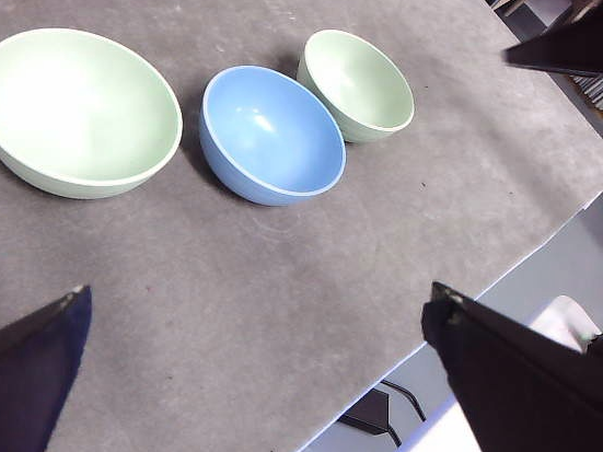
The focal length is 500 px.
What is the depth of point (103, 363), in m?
0.316
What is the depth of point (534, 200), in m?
0.665
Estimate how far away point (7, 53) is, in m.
0.341
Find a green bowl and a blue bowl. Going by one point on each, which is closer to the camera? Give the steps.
Green bowl: at (356, 80), depth ≈ 58.3 cm
Blue bowl: at (270, 139), depth ≈ 47.6 cm
Compare the depths: 47.6 < 58.3
Answer: blue bowl
